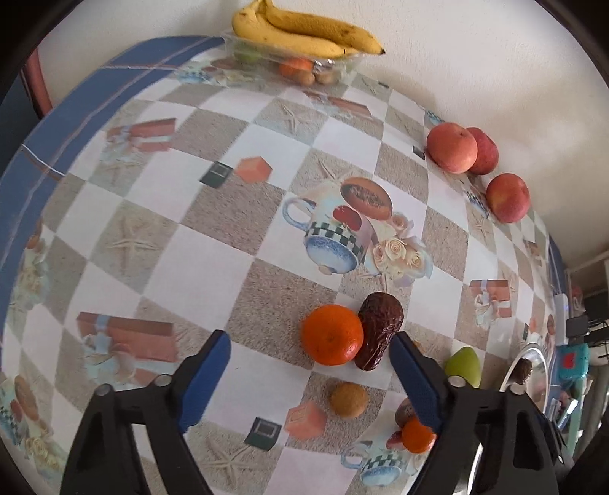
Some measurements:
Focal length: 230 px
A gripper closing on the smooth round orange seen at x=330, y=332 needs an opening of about 4 cm.
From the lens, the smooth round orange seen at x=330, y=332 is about 13 cm away.
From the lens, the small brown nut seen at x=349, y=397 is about 14 cm away.
